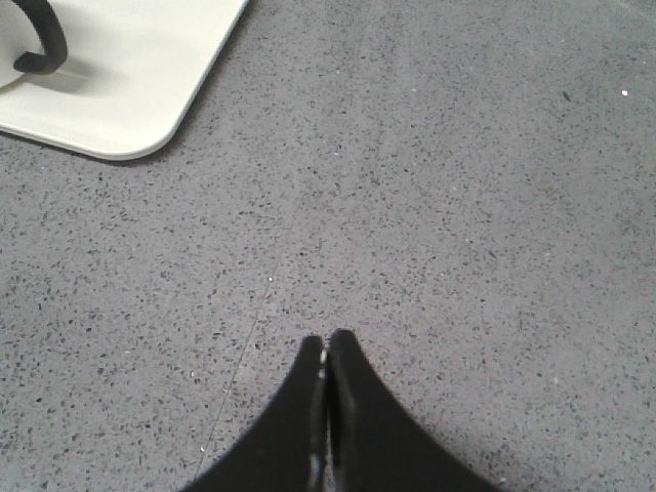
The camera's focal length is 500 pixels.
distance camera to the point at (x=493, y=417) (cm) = 25.7
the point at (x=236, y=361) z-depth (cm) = 25.7
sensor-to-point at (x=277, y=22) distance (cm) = 40.7
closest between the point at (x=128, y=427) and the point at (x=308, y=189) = point at (x=128, y=427)
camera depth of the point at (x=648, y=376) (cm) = 28.0
